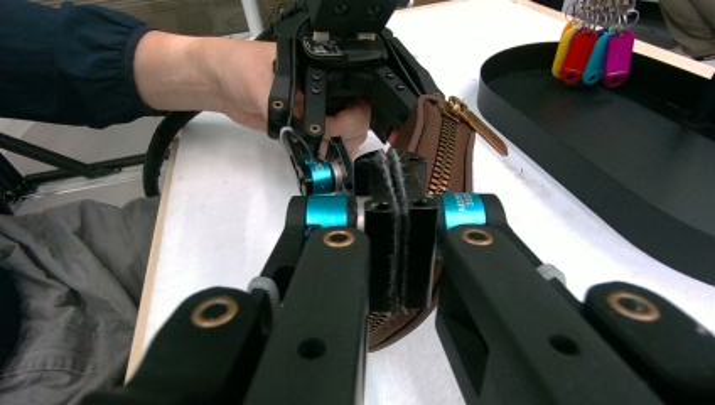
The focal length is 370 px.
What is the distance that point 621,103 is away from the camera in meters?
0.33

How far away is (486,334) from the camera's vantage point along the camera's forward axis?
0.195 feet

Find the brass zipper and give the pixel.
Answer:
[473,127]

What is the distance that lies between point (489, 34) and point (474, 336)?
514 millimetres

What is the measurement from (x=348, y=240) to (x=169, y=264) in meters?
0.20

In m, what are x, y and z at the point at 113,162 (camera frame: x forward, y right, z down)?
(1.492, -0.996, -0.160)

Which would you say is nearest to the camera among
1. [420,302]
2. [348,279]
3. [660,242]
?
[348,279]

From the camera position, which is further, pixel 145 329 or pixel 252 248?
pixel 252 248

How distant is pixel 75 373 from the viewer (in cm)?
28.1

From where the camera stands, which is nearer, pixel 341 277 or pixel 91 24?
pixel 341 277

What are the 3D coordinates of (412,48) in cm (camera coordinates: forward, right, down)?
(48.0, 7.2, -20.2)

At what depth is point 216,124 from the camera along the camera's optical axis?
372 millimetres

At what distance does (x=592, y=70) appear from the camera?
0.33 metres

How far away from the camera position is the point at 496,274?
2.50 inches

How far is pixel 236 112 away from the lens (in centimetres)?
28.2

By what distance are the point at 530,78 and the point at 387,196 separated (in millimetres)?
360

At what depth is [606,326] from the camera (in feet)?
0.18

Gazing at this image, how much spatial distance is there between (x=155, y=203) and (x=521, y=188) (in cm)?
36.7
